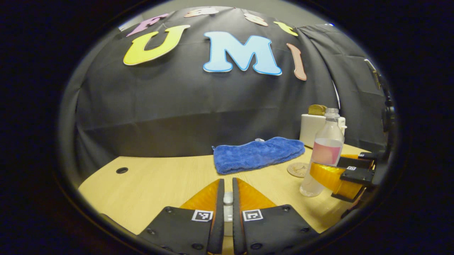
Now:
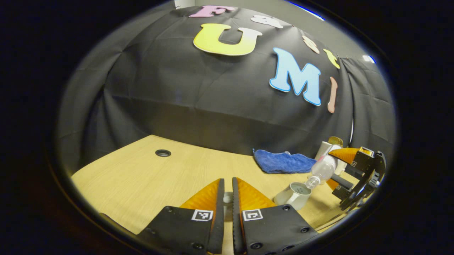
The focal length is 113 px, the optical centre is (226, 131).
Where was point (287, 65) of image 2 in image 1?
[223, 44]
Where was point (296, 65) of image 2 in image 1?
[236, 41]
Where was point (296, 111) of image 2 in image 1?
[250, 88]
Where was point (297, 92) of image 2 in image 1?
[243, 68]
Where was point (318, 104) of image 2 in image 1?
[279, 73]
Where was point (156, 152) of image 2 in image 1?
[117, 171]
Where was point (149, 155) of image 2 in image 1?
[112, 174]
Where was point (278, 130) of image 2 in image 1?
[234, 118]
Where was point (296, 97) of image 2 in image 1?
[245, 73]
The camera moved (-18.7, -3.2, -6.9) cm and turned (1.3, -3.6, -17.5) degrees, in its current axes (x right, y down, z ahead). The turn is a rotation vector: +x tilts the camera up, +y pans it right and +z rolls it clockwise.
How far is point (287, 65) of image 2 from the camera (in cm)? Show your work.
In image 1: (223, 44)
Lens distortion: too large to triangulate
Estimated depth ≈ 45.8 cm
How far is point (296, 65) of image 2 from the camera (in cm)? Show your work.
In image 1: (236, 41)
Lens distortion: too large to triangulate
Estimated depth ≈ 45.9 cm
